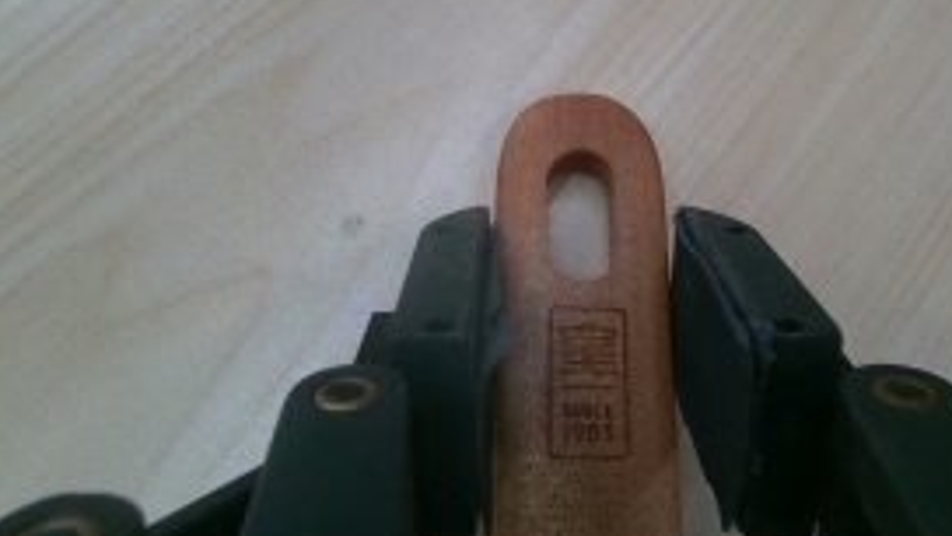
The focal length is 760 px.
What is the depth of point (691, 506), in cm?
9.7
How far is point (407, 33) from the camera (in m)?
0.129
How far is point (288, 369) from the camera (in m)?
0.109
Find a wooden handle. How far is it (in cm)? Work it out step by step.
Pixel: (586, 383)
Edges: (502, 369), (670, 369)
Apparent size = 670 − 502 = 168 px
Physical size ≈ 1.9 cm
Depth = focal length × physical size / apparent size = 760 × 1.9 / 168 = 8.6 cm
